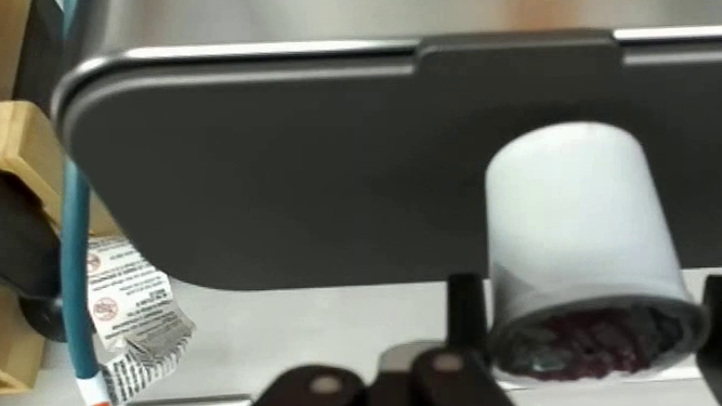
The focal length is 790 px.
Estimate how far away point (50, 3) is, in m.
0.41
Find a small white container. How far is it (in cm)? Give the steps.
Pixel: (577, 213)
Edge pixels: (595, 122), (598, 379)
Span in pixels = sqrt((598 - 595)^2 + (379 - 122)^2) = 257 px
Physical span: about 5.6 cm
Depth = focal length * physical span / span in pixels = 790 * 5.6 / 257 = 17.2 cm
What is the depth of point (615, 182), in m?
0.17
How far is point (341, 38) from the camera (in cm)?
18.8
